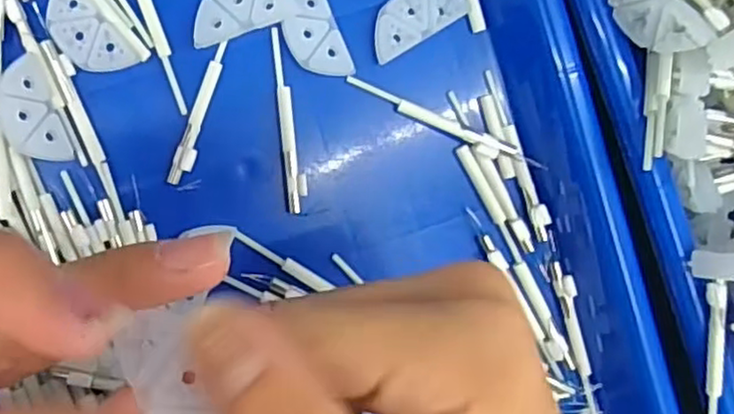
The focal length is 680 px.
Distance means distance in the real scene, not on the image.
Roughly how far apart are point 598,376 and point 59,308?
0.789 feet

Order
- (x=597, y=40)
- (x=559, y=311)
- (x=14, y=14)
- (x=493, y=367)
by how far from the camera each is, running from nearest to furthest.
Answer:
(x=493, y=367)
(x=14, y=14)
(x=597, y=40)
(x=559, y=311)

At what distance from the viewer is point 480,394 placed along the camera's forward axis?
0.15 meters

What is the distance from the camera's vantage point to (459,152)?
0.27m

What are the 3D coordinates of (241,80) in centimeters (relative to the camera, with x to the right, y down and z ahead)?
(-4.7, -4.8, 25.2)

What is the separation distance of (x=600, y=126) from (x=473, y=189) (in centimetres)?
5.1

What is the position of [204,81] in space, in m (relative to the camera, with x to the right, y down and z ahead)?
(-0.060, -0.047, 0.248)

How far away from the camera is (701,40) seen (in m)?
0.23

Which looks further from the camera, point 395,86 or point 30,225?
point 395,86

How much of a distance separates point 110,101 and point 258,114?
55mm

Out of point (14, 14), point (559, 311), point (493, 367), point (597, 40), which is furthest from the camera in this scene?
point (559, 311)

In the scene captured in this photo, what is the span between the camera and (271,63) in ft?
0.83

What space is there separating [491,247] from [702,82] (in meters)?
0.09

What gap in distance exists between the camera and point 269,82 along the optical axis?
0.833 ft

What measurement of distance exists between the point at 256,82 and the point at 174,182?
0.158 ft

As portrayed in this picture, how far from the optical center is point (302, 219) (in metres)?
0.26

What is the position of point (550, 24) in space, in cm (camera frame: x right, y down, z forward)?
(6.6, -6.7, 25.7)

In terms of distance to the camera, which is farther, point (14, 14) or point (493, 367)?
point (14, 14)

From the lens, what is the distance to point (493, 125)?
27.4 centimetres

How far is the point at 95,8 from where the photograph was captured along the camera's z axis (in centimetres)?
23.3

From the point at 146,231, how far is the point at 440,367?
14.1 centimetres

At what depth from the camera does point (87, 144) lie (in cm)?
23.9
